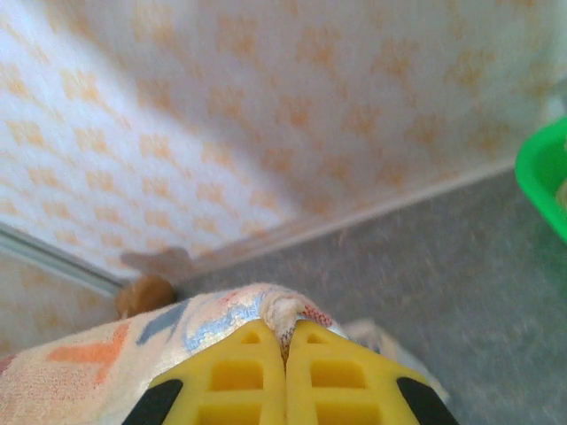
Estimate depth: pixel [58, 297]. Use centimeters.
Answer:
Estimated at 75.8 cm.
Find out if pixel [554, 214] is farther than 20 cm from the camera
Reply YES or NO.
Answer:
YES.
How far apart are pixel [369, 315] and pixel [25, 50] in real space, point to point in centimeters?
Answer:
Roughly 55.9 cm in a straight line.
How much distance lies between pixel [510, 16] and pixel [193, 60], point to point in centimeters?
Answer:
Roughly 36.3 cm.
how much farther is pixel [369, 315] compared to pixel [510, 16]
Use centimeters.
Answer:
11.8 cm farther.
